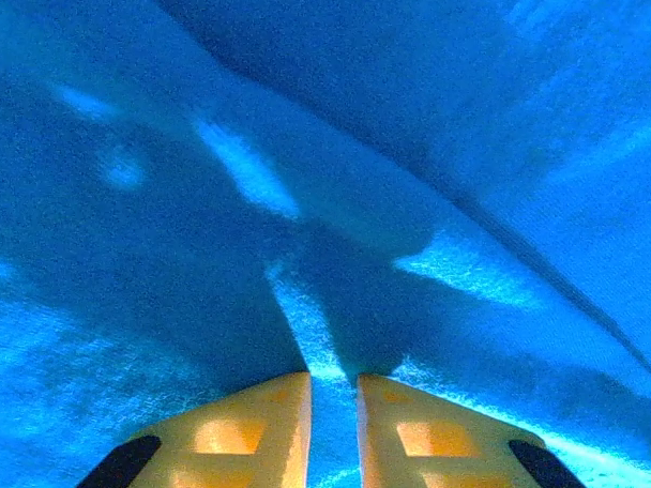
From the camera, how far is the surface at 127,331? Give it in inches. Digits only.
3.0

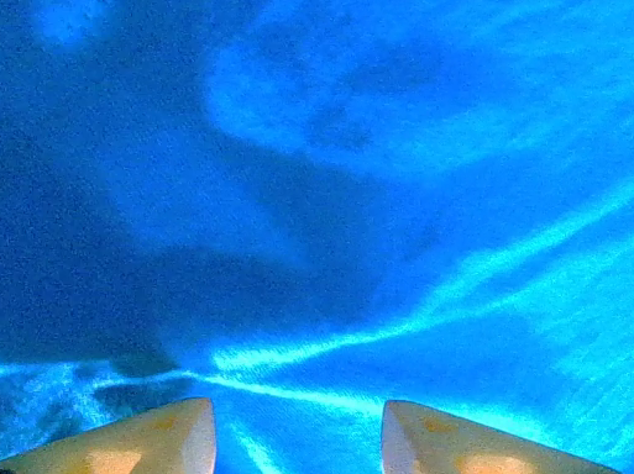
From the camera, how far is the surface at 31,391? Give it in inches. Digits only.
3.0

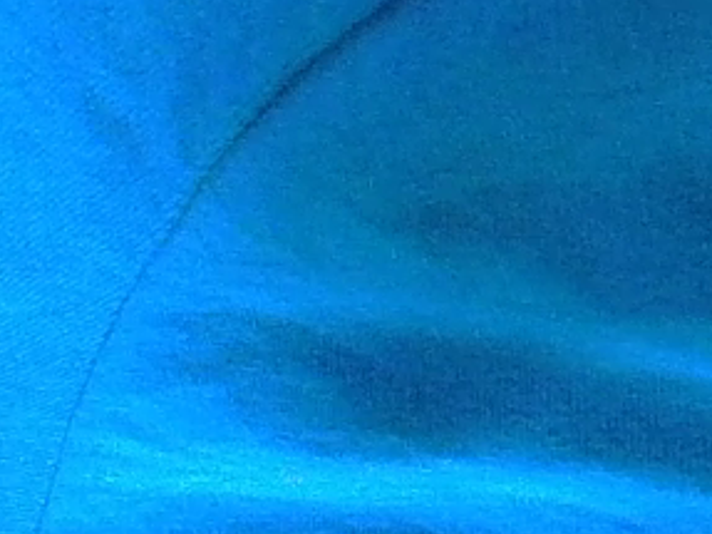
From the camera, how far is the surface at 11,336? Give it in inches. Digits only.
5.3

